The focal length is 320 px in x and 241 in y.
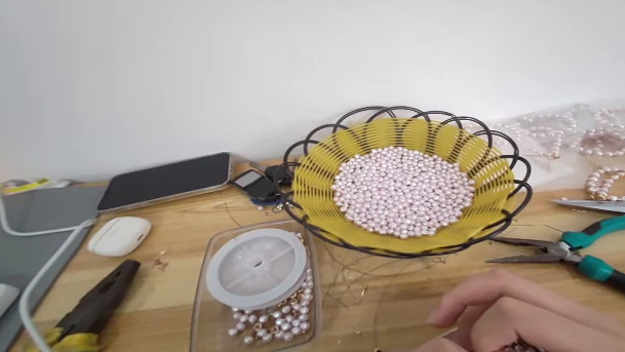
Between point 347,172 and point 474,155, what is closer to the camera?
point 474,155

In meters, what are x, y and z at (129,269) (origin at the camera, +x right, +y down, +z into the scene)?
(-0.156, 0.107, 0.325)

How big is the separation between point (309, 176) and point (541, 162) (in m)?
0.247

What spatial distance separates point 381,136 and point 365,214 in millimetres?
124

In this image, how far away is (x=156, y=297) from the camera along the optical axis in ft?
1.049

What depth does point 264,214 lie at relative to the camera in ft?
1.149

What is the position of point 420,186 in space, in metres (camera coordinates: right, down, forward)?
(0.106, 0.013, 0.301)

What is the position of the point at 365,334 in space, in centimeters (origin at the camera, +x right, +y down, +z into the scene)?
(4.0, 15.1, 24.5)

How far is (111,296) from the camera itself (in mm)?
314

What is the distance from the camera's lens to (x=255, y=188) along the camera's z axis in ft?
1.199

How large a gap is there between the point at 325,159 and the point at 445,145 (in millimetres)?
131

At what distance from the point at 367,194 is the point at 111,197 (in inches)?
12.40

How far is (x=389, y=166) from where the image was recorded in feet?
1.089

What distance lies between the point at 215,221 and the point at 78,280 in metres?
0.138

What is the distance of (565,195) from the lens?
277mm

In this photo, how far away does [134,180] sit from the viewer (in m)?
0.432

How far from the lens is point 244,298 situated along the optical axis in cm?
27.5

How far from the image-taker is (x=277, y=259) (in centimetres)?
29.4

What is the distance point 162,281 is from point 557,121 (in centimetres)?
46.3
